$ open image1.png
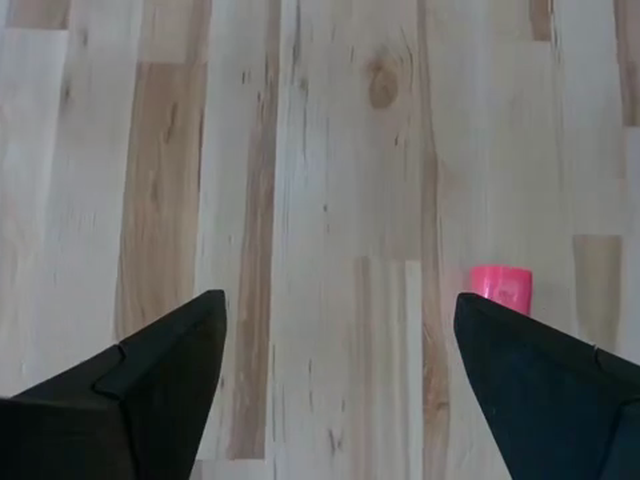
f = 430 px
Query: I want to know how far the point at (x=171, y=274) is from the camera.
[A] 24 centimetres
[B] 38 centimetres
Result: [A] 24 centimetres
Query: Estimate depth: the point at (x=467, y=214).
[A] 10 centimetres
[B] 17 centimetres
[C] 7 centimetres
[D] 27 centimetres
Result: [D] 27 centimetres
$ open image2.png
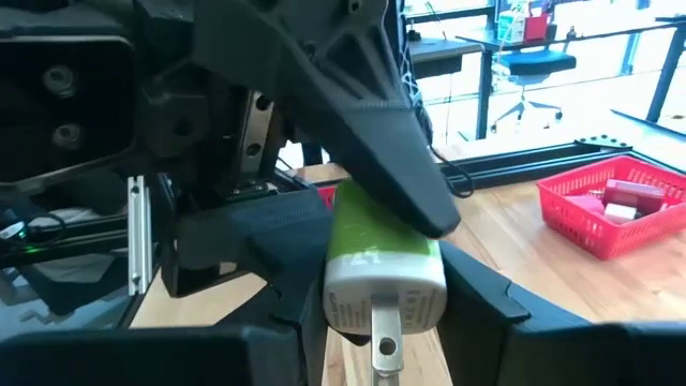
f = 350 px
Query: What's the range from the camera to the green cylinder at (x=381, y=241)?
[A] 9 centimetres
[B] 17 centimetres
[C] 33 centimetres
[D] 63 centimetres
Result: [A] 9 centimetres
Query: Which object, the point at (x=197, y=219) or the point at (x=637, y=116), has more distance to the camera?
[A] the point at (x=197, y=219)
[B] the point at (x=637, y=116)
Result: [B] the point at (x=637, y=116)
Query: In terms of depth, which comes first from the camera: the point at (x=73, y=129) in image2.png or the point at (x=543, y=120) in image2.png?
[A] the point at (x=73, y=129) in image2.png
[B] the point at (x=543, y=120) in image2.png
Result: [A] the point at (x=73, y=129) in image2.png
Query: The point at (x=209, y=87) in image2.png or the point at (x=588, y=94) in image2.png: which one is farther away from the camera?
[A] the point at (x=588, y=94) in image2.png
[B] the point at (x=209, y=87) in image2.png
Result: [A] the point at (x=588, y=94) in image2.png
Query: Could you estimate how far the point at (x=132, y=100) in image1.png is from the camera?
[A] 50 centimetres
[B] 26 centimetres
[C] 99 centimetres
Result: [B] 26 centimetres
